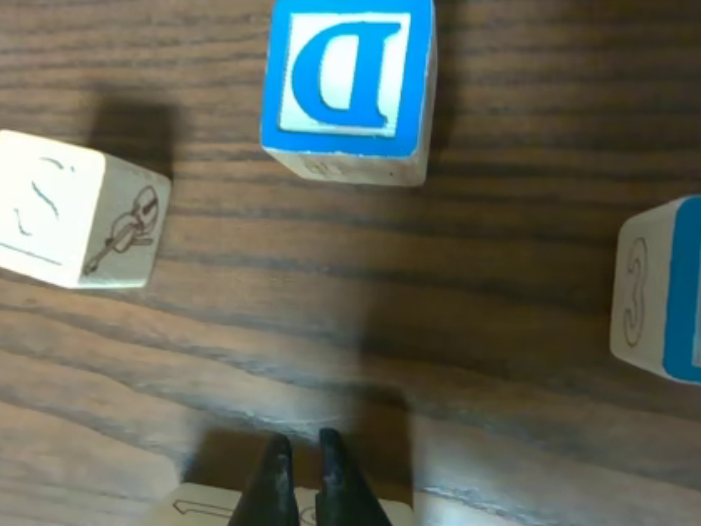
* **lateral gap to the pale picture cube near [70, 217] (m; positive means right):** -0.047
* **fingertip plane to the pale picture cube near [70, 217] (m):** 0.039
